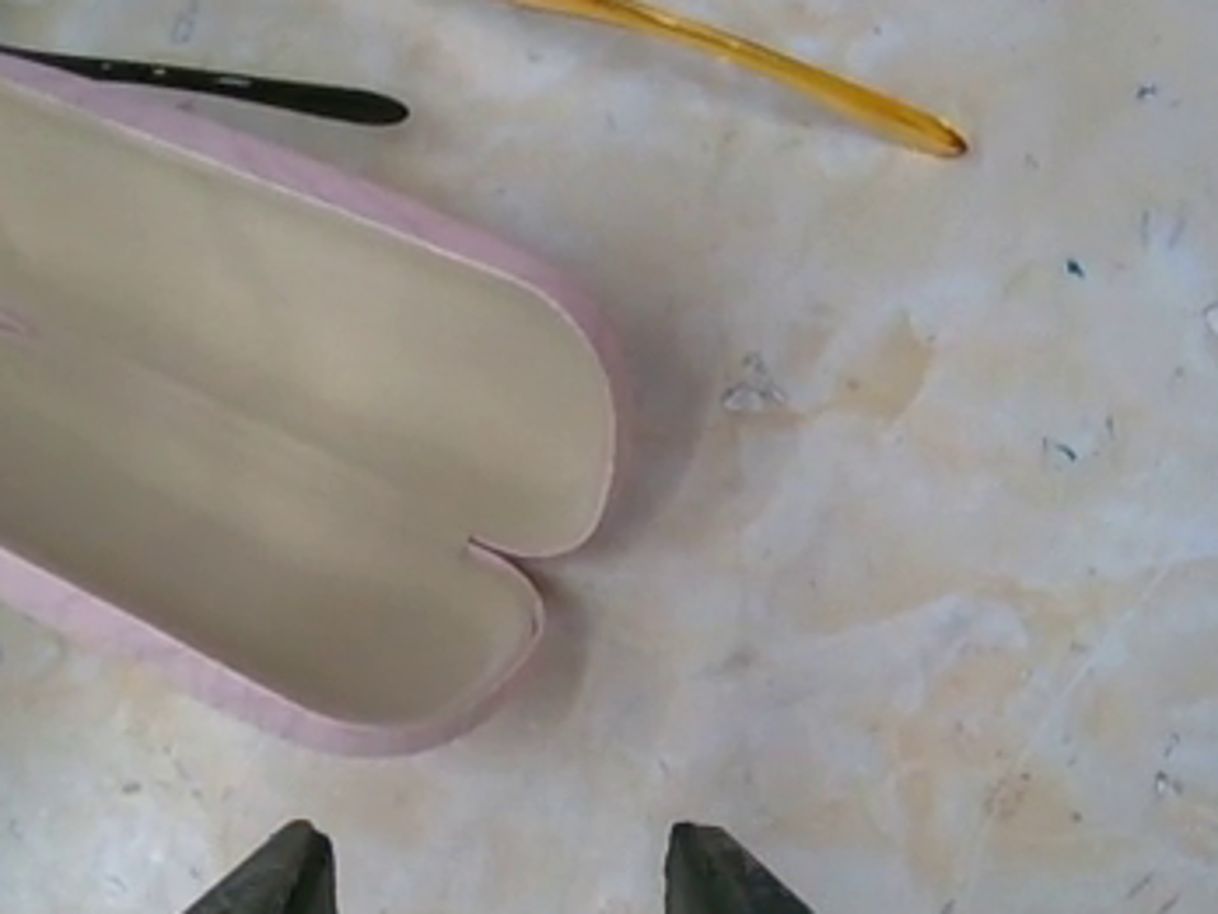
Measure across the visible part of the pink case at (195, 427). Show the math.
Actual span: about 9.0 cm
Opposite edges: (95, 642), (318, 167)
Span in the image = sqrt((318 - 95)^2 + (642 - 167)^2) = 525 px
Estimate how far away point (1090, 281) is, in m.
0.248
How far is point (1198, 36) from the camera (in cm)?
24.8
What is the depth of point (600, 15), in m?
0.246
